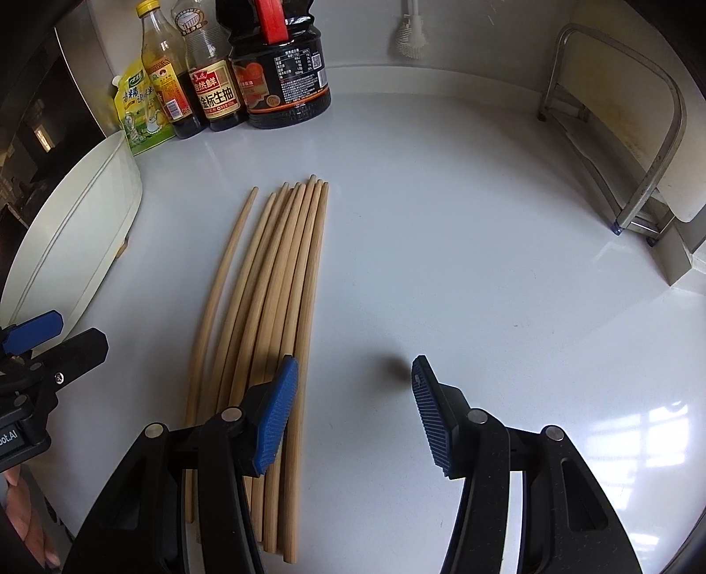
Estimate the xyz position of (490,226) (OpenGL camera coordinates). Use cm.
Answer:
(9.1, 5.0, -16.2)

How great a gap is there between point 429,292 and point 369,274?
3.5 cm

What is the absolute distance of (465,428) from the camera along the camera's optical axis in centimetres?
7.1

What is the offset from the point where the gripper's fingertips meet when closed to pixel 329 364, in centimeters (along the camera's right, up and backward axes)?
(-1.3, 0.5, -0.2)

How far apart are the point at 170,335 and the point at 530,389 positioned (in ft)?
0.702

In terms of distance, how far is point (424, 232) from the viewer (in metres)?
0.162

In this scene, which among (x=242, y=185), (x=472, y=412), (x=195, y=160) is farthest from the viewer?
(x=195, y=160)

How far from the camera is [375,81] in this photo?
0.261 meters

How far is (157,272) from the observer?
17.0 cm

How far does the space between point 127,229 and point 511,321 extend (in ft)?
1.058

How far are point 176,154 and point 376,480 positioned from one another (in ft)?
1.318

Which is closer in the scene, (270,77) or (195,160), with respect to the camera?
(270,77)

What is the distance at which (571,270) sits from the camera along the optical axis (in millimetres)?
142

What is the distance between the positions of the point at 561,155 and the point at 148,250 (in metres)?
0.429

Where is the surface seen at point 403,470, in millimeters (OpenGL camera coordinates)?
(22, -78, -105)

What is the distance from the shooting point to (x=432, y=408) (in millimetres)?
87

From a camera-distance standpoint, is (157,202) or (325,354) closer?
(325,354)

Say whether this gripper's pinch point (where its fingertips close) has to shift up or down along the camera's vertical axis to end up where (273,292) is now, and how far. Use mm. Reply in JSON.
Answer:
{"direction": "up", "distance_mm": 41}

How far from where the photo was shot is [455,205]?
0.563ft

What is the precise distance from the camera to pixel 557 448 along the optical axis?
5.5 cm

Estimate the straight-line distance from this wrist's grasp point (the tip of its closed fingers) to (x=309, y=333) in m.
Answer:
0.032

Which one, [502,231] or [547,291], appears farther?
[502,231]

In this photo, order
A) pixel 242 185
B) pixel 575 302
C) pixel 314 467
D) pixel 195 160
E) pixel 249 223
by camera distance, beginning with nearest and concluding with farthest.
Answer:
pixel 314 467
pixel 575 302
pixel 249 223
pixel 242 185
pixel 195 160

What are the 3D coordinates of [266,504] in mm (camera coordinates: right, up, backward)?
(-42, -98, -98)

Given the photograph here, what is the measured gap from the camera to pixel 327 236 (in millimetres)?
167

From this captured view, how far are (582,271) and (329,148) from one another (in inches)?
9.04

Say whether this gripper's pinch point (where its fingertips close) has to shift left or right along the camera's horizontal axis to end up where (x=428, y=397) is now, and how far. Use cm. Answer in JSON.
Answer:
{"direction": "right", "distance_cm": 2.6}
